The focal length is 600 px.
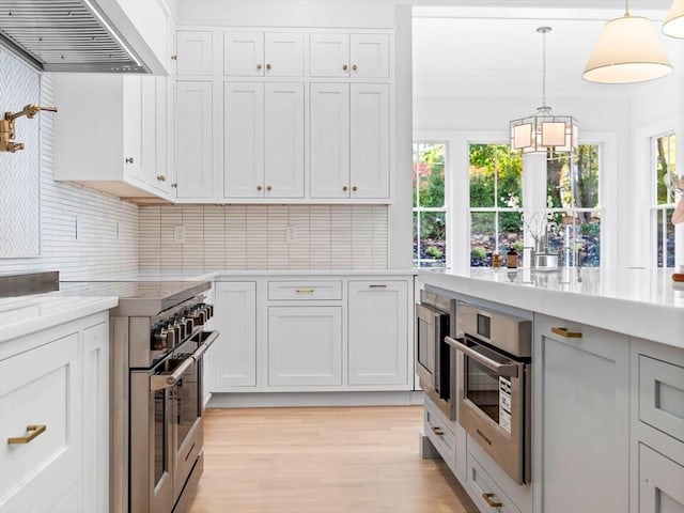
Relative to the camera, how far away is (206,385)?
3.74m

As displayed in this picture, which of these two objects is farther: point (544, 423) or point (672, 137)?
point (672, 137)

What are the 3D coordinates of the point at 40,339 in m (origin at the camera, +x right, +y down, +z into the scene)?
(-0.59, 0.16, 1.17)

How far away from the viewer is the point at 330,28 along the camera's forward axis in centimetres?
418

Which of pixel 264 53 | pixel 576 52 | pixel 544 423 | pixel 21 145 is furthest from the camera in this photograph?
pixel 576 52

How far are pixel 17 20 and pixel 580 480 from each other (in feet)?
7.14

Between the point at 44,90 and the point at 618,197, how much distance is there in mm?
6448

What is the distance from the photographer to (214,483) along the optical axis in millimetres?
2605

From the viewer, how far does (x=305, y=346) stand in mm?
3967

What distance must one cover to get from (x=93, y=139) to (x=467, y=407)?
2.07 metres

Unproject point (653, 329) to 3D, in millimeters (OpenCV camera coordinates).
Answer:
(533, 125, 1020)

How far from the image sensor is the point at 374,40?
13.7ft

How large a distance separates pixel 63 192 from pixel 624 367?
2.63 meters

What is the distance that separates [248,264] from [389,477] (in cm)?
221

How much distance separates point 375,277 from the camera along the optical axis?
398cm

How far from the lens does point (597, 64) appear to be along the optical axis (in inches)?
96.7

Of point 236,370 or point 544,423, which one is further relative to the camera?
point 236,370

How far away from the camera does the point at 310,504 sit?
238 centimetres

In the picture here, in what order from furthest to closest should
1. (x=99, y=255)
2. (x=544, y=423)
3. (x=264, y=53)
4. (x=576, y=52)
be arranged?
(x=576, y=52)
(x=264, y=53)
(x=99, y=255)
(x=544, y=423)

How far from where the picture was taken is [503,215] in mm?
7195

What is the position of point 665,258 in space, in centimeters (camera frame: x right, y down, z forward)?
(364, 2, 670)

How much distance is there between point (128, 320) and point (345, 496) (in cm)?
133
